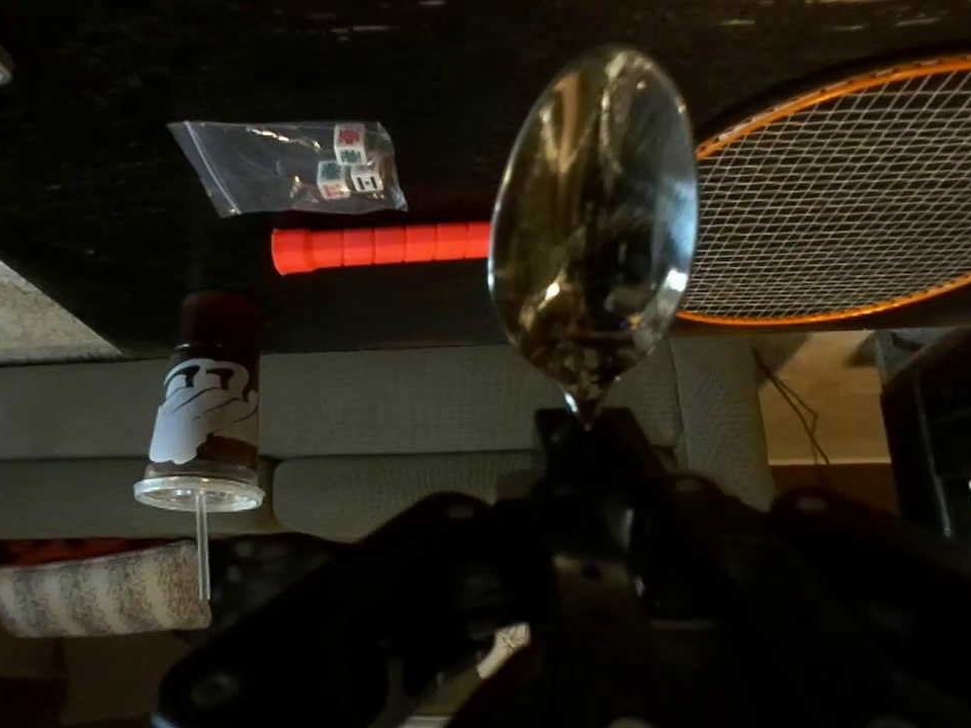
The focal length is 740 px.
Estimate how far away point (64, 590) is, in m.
1.778
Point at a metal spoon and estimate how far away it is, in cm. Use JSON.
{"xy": [596, 211], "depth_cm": 15.0}
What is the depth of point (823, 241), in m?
0.483
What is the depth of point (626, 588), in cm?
9.4
